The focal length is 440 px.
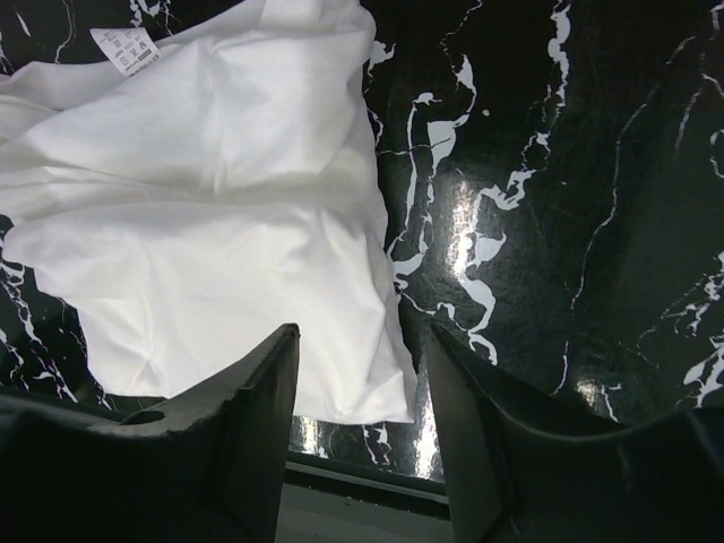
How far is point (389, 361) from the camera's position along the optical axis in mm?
236

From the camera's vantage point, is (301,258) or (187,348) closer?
(301,258)

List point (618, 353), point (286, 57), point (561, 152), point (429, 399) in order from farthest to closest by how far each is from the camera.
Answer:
point (429, 399) → point (618, 353) → point (561, 152) → point (286, 57)

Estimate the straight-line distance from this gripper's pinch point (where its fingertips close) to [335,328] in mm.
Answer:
70

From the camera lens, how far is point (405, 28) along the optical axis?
19.1 cm

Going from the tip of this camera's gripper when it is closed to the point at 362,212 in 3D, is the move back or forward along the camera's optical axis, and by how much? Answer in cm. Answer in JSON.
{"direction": "forward", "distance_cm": 6.4}

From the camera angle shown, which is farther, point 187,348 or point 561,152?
point 187,348

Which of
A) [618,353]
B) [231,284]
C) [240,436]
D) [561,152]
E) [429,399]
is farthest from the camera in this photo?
[429,399]

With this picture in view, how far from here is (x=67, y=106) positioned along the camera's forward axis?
0.237m

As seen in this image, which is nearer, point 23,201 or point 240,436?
point 240,436

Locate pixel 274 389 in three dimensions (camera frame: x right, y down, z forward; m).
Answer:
(-0.023, 0.028, 0.109)

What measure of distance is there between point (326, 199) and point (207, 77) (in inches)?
3.03

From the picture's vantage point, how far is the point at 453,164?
21.6 centimetres

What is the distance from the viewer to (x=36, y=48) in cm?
23.1

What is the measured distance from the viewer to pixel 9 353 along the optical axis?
0.370 m

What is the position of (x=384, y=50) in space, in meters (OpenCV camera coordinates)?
(0.008, -0.101, 0.197)

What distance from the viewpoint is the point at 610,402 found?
26.5 cm

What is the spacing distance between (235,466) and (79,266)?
208 mm

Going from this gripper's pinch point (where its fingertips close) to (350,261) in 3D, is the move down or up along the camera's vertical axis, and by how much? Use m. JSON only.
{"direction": "up", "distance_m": 0.026}

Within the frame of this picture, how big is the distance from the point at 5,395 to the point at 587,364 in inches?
19.16

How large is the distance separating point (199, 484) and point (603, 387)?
261 mm

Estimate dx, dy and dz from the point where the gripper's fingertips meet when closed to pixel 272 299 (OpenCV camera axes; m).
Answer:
(-0.046, -0.008, 0.074)

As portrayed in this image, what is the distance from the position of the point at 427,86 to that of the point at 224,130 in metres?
0.095

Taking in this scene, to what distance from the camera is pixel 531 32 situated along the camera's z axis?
182mm

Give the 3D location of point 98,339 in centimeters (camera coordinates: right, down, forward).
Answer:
(-18.4, 4.4, 30.3)

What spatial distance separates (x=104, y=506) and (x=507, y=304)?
0.228 metres

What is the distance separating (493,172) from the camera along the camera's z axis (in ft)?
0.701
